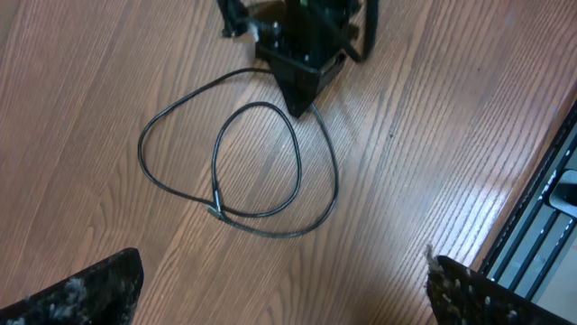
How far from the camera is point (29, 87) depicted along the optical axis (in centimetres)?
44.1

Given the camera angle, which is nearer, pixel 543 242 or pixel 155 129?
pixel 543 242

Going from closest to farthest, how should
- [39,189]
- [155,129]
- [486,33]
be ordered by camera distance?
1. [486,33]
2. [155,129]
3. [39,189]

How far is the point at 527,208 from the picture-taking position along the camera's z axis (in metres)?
0.339

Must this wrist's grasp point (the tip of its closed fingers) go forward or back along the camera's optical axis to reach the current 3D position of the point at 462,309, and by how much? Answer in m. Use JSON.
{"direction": "back", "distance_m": 0.017}

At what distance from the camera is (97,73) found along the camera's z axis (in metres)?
0.425

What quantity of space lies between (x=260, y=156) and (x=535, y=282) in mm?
358

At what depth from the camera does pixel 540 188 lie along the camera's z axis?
1.101 ft

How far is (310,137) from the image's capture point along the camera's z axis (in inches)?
15.09

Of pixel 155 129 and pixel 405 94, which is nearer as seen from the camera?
pixel 405 94

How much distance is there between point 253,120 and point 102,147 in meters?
0.231

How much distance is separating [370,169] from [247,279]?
22.2 cm

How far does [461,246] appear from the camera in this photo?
360 millimetres

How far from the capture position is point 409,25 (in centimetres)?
36.5

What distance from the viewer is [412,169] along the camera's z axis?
14.44 inches

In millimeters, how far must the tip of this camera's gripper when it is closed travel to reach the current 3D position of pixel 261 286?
331

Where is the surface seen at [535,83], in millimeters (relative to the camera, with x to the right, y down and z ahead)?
(294, -95, 346)

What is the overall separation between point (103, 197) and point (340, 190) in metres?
0.342

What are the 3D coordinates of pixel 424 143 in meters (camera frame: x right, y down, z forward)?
(0.168, -0.025, 0.364)

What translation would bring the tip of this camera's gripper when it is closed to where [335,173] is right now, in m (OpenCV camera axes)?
(0.061, -0.020, 0.283)

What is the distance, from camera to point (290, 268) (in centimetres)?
39.0

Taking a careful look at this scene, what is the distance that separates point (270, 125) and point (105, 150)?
249mm

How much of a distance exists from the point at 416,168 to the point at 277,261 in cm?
21.6

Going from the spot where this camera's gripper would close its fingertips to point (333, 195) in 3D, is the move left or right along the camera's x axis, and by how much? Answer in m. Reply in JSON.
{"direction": "right", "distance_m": 0.058}

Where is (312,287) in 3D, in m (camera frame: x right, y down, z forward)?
(0.030, 0.164, 0.386)

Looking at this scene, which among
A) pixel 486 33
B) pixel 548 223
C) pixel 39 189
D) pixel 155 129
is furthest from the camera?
pixel 39 189
